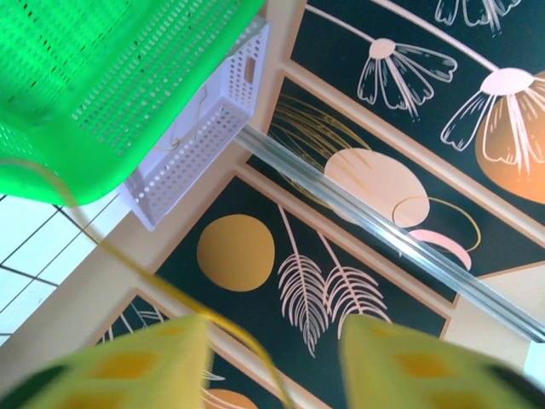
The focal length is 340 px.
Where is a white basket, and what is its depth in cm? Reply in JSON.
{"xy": [222, 106], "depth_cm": 73.0}
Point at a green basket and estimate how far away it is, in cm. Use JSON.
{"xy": [99, 76], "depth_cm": 37.0}
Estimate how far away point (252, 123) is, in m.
0.837
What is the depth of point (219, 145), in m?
0.697
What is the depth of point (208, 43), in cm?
39.3
